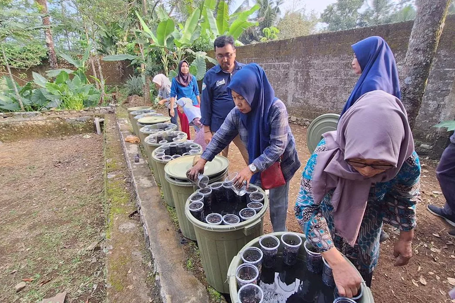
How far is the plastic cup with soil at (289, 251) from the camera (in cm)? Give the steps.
Opposite edges: (288, 232), (292, 265)
Real size ~ 17.9 cm
Size in pixels = sqrt((292 - 288)**2 + (265 - 232)**2) = 33 px
Focal length ~ 240 px
Depth = focal length * real size / size in pixels = 240 * 17.9 / 33 = 130.2 cm
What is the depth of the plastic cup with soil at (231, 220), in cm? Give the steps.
Opposite edges: (223, 219), (240, 219)
Real size ~ 11.2 cm
Size in pixels = 240 - 223 = 17 px
Depth = focal length * real size / size in pixels = 240 * 11.2 / 17 = 158.1 cm
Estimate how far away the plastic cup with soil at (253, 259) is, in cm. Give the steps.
Opposite edges: (241, 253), (262, 265)
Real size ~ 12.5 cm
Size in pixels = sqrt((262 - 241)**2 + (265 - 253)**2) = 24 px
Depth = focal length * real size / size in pixels = 240 * 12.5 / 24 = 125.0 cm
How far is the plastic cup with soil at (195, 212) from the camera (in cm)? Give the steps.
Opposite edges: (199, 201), (199, 220)
Real size ~ 13.2 cm
Size in pixels = 220 - 201 = 19 px
Depth = focal length * real size / size in pixels = 240 * 13.2 / 19 = 166.7 cm
